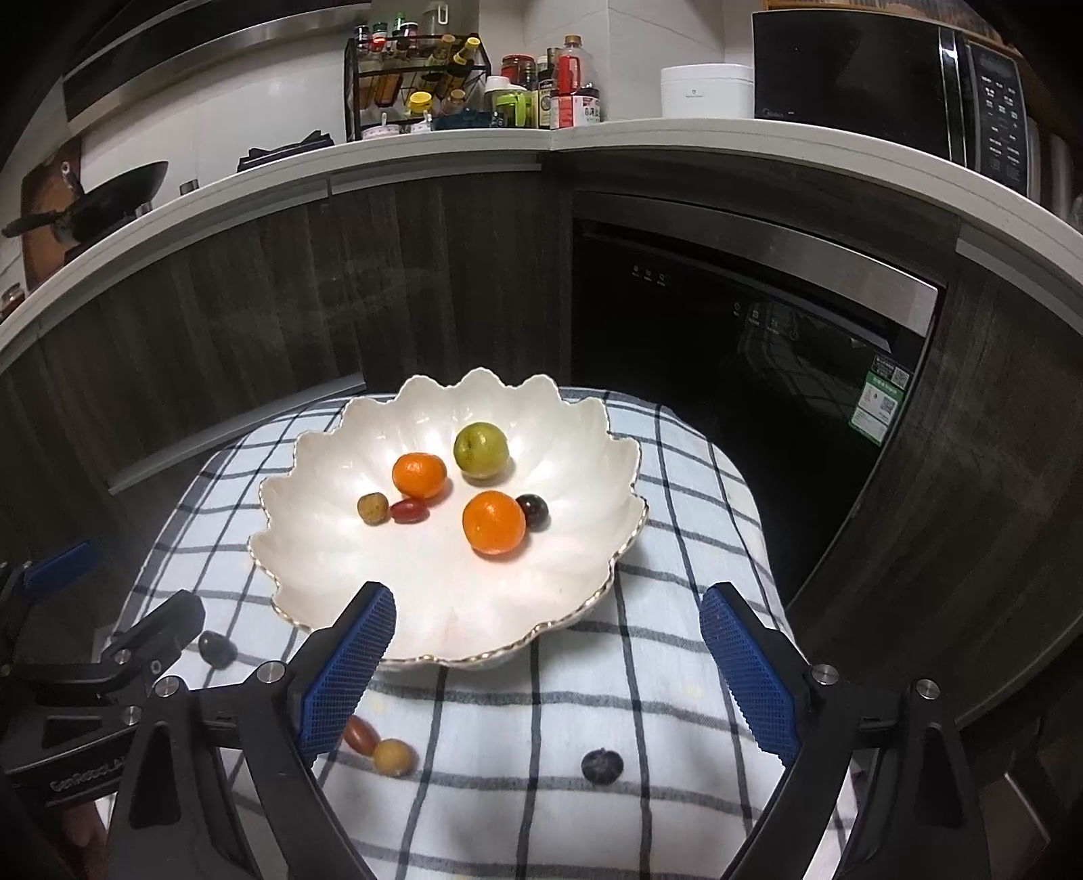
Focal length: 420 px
Guess how far the blueberry at pixel column 603, row 765 is from the lens.
a: 0.108 m
b: 0.289 m
c: 0.066 m
d: 0.177 m

d

Find the distance between the green round fruit at pixel column 482, row 453 and the camera.
a: 0.175 m
b: 0.337 m

b

Tell me the width of the green round fruit at pixel column 482, row 453 in the real world.
a: 0.046 m
b: 0.093 m
c: 0.189 m
d: 0.382 m

a

